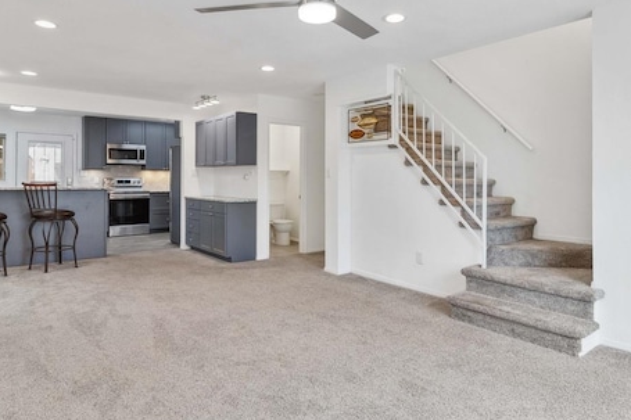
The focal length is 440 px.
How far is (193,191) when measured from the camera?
24.8 feet

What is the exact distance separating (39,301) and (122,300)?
0.72m

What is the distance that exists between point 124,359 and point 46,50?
122 inches

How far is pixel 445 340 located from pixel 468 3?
7.71ft

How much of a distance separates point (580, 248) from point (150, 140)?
7.87 m

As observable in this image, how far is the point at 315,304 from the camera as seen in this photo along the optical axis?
3.99 m

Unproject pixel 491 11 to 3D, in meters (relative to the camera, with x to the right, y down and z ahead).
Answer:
(1.27, -1.43, 3.04)

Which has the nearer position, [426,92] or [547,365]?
[547,365]

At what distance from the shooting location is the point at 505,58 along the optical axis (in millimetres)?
4619

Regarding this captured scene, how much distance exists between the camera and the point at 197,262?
19.8 feet

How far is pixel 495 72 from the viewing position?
473cm

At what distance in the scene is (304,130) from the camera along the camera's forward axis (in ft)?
21.8

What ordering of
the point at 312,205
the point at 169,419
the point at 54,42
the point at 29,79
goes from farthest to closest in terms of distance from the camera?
the point at 312,205 → the point at 29,79 → the point at 54,42 → the point at 169,419

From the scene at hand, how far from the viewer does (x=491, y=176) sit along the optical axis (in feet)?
15.9

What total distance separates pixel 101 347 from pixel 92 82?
12.4 feet

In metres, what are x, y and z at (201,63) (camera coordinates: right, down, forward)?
(-1.18, -1.54, 4.52)

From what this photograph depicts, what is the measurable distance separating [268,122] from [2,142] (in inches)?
205

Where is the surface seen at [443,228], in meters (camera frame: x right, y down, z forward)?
(1.23, 0.17, 4.17)

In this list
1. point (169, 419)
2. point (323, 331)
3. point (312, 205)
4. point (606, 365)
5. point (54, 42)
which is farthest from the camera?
point (312, 205)

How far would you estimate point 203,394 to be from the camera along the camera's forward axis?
2.35 meters

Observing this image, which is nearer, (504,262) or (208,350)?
(208,350)

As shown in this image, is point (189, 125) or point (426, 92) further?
point (189, 125)

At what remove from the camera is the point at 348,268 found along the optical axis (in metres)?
5.28
